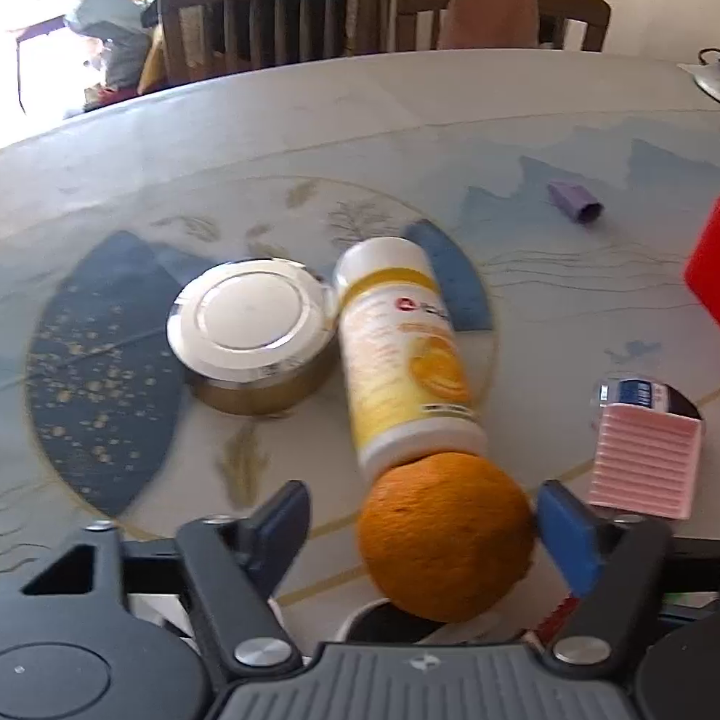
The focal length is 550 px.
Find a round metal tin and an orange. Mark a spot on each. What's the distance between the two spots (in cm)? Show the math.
Round metal tin: at (251, 331), depth ~ 21.6 cm
Orange: at (443, 535), depth ~ 14.4 cm
Offset in the image plane ~ 9.7 cm
Depth offset = 21.6 - 14.4 = 7.2 cm
Total distance = sqrt(offset in the image plane**2 + depth offset**2) = sqrt(9.7**2 + 7.2**2) = 12.1 cm
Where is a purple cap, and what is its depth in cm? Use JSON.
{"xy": [576, 201], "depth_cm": 32.3}
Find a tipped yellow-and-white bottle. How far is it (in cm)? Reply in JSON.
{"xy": [402, 350], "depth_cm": 19.0}
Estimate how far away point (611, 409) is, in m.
0.212
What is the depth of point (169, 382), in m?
0.225
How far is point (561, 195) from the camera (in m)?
0.331
